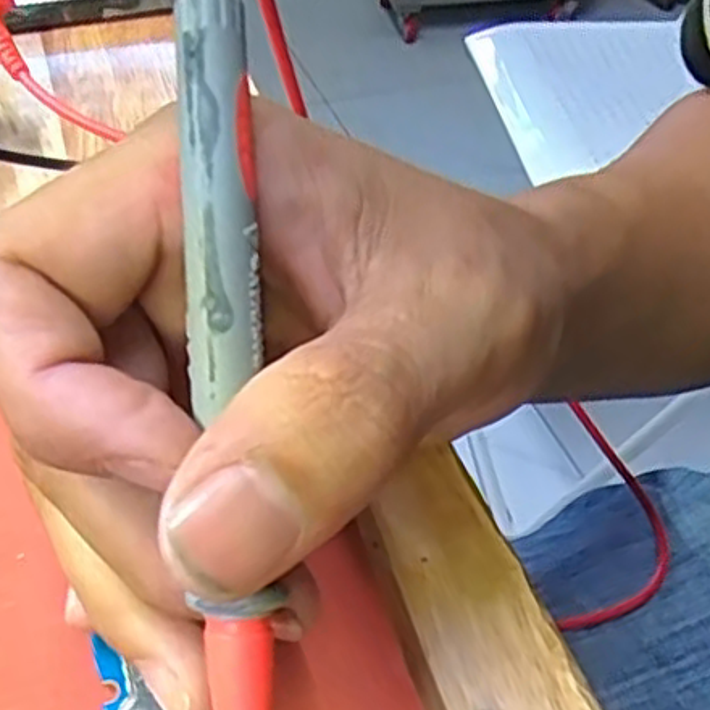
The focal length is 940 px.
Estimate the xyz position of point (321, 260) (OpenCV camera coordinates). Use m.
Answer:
(-0.006, -0.014, 0.151)

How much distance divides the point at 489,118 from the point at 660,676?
1.67m

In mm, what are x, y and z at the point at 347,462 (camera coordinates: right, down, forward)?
(-1, 14, 120)

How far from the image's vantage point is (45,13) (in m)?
0.39

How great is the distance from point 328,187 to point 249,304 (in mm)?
28

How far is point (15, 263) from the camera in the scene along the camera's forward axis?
12.7cm

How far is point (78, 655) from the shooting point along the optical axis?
16.4 centimetres

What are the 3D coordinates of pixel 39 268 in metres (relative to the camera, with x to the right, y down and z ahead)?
(-0.044, -0.012, 0.128)

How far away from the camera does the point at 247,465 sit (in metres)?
0.12

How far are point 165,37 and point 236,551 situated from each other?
1.070 feet

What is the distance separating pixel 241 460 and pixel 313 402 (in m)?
0.01

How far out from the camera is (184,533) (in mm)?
113

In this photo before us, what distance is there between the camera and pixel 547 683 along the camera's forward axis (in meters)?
0.18

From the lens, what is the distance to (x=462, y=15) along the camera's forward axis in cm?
214.9

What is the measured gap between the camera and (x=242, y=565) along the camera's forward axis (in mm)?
115

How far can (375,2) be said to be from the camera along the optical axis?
7.757 feet
